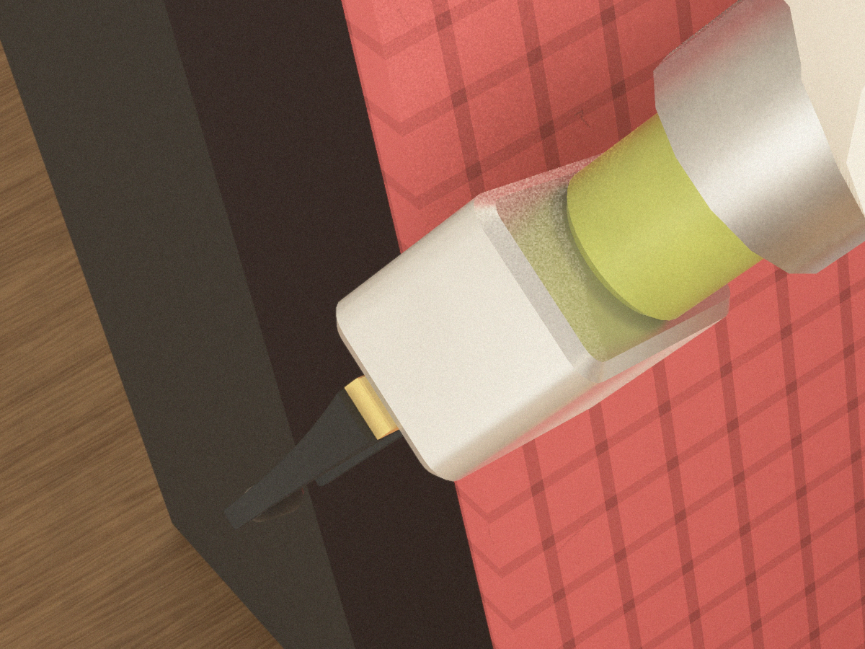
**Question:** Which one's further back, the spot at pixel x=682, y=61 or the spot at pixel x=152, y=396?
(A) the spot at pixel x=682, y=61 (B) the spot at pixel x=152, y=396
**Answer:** B

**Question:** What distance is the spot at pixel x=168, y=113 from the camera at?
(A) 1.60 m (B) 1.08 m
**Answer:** A

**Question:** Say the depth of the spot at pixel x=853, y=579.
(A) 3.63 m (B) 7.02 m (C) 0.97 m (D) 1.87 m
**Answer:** C

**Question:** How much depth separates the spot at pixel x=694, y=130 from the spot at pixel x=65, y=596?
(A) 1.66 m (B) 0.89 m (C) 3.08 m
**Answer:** A

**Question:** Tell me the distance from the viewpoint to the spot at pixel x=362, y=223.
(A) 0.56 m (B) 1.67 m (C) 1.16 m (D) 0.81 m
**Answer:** B

